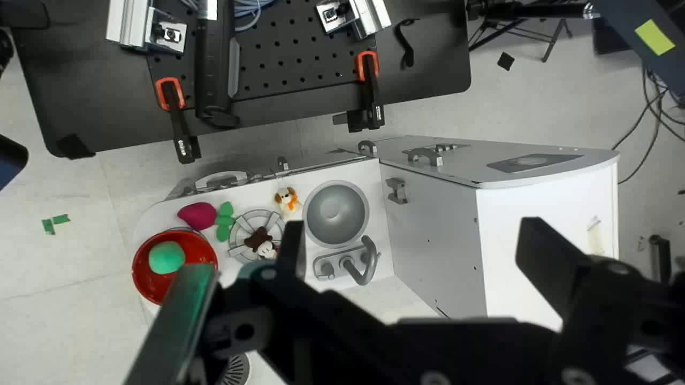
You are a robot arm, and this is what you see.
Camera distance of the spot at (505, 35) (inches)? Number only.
59.6
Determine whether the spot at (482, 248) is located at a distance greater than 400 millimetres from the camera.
Yes.
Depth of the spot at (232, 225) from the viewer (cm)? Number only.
86.9
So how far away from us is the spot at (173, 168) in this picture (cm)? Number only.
124.2
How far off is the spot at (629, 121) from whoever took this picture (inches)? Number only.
69.4
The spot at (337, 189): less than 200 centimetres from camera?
Yes.
